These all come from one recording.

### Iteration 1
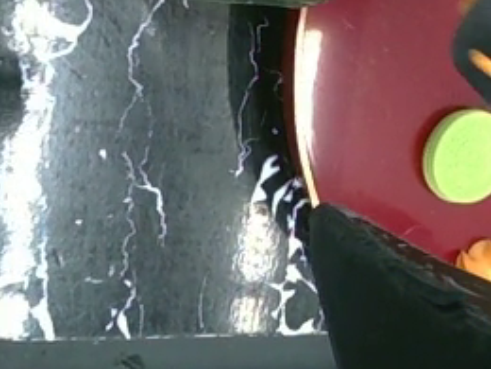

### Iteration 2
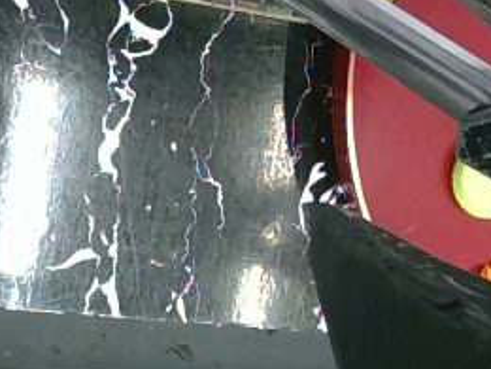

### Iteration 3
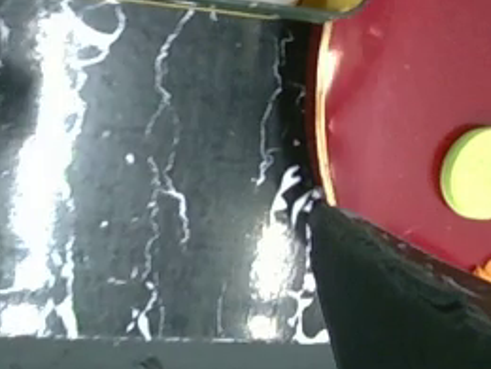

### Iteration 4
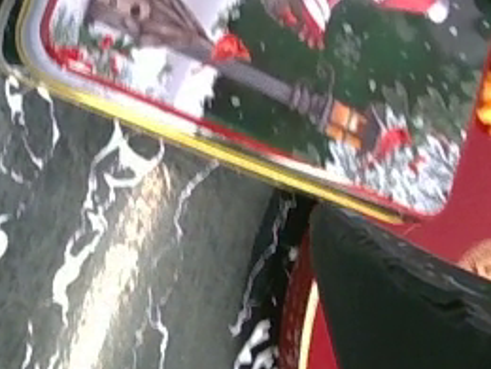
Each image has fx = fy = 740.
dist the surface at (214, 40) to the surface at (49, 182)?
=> 9.3 cm
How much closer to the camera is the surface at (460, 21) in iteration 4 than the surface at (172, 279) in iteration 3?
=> 4.6 cm
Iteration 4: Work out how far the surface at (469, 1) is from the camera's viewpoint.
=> 28.8 cm
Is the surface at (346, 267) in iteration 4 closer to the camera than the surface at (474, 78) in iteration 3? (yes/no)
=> yes
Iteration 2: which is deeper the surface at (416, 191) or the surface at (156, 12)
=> the surface at (416, 191)
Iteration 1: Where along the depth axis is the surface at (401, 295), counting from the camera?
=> 11.5 cm
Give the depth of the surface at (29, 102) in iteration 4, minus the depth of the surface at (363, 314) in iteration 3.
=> 13.8 cm
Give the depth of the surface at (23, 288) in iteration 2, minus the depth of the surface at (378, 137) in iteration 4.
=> 4.3 cm
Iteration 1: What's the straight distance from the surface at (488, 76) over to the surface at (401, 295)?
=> 10.6 cm
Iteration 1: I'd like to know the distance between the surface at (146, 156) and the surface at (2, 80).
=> 6.8 cm
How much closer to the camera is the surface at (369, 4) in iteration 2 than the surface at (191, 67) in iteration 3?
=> 12.8 cm
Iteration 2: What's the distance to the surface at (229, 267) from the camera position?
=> 36.2 cm
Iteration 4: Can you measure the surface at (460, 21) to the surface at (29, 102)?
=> 16.3 cm
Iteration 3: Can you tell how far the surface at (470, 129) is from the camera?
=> 37.8 cm
